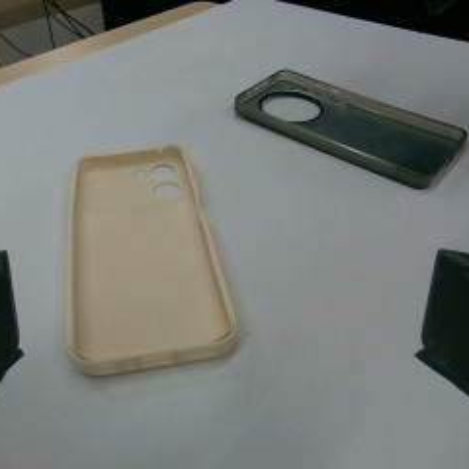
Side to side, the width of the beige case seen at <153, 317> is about 8.3 centimetres.
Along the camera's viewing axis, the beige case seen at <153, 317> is 21.6 centimetres out.
